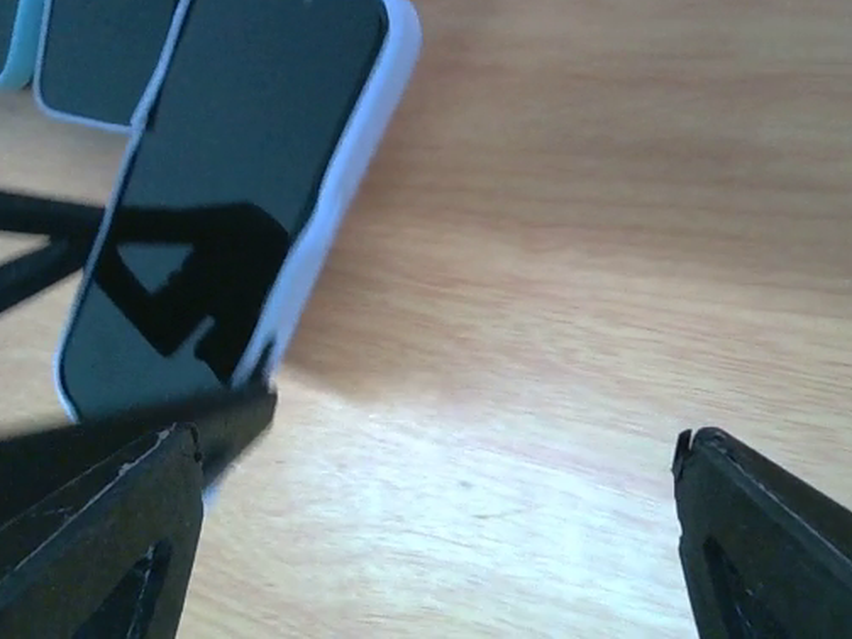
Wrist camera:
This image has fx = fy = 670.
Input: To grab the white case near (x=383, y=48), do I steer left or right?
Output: left
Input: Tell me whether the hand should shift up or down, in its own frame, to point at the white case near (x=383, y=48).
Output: up
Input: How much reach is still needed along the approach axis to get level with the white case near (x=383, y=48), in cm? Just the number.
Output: 8
